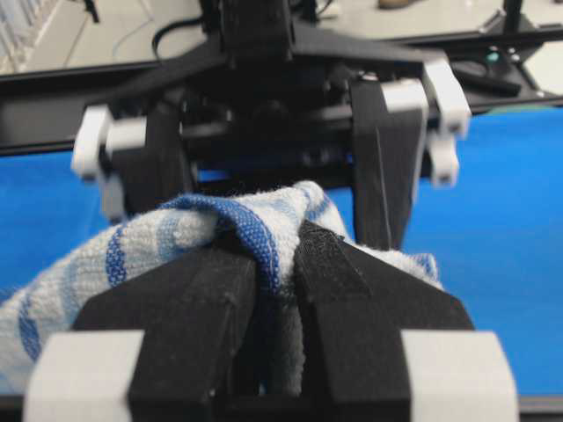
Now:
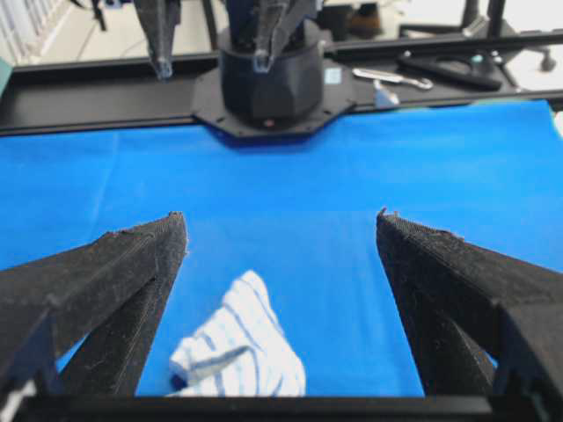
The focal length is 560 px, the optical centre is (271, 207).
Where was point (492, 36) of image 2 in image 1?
[508, 32]
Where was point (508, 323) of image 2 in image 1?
on the gripper
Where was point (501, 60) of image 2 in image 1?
[519, 58]
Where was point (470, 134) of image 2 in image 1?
[489, 147]
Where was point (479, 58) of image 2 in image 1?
[495, 56]
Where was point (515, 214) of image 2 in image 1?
[542, 244]
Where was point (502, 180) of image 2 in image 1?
[527, 202]
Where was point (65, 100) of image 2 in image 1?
[51, 113]
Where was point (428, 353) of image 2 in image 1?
on the gripper
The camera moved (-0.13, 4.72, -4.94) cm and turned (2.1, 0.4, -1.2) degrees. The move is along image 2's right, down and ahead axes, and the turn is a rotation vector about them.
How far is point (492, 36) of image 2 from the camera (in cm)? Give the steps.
Match in image 1: (508, 32)
Lens distortion: small
Corrected for the turn = (508, 32) rotated by (-2.1, -0.4, 1.2) degrees = (504, 60)
Parallax in y = 60 − 36 = 24 px
Pixels from centre = 60 − 207 = -147 px
Depth = (focal length × move down − pixels from centre × move ahead) ÷ parallax = (560 × 4.72 − (-147) × (-4.94)) ÷ 24 = (2643.2 − 726.18) ÷ 24 = 1917.02 ÷ 24 = 79.9 cm
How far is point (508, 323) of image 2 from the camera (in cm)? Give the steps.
Match in image 1: it moves with the camera, so can't triangulate
Estimated depth ≈ 8.8 cm
